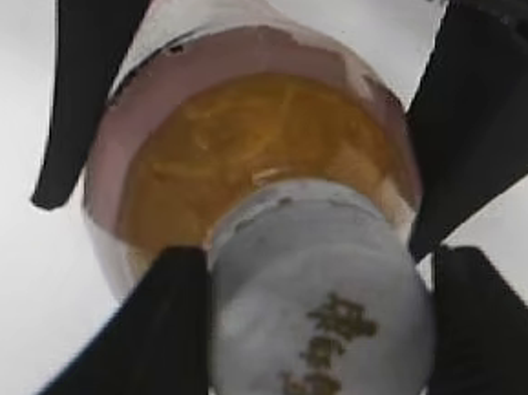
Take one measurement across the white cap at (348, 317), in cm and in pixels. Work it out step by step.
Physical size ≈ 2.7 cm
Opposite edges: (214, 317), (432, 317)
Apparent size = 432 - 214 = 218 px
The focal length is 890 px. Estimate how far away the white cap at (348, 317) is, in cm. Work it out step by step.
Distance = focal length × physical size / apparent size = 890 × 2.7 / 218 = 11.0 cm
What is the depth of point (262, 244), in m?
0.11
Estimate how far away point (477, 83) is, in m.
0.18
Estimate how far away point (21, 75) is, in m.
0.31
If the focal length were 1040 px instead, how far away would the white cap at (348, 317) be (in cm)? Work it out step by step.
Distance = focal length × physical size / apparent size = 1040 × 2.7 / 218 = 12.9 cm
